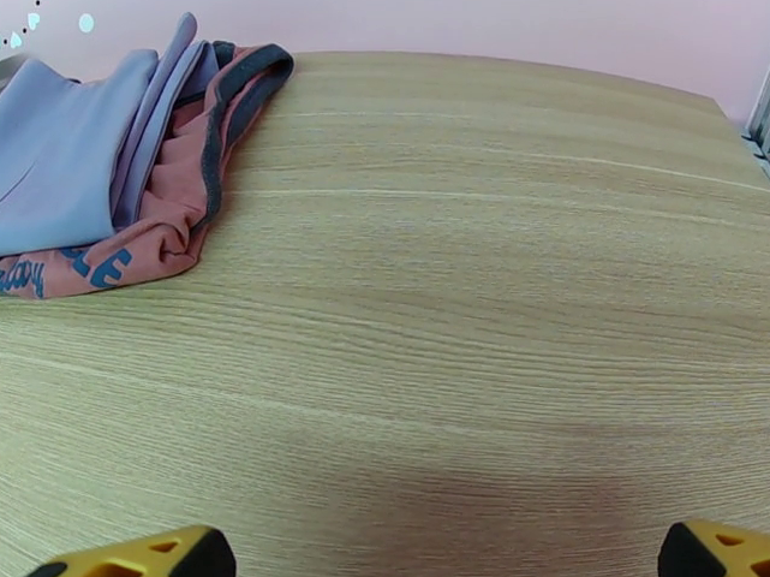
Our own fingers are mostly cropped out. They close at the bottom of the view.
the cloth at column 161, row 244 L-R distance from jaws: 12.9 centimeters left
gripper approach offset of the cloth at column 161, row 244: 13.8 centimeters
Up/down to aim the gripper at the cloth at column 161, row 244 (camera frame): up
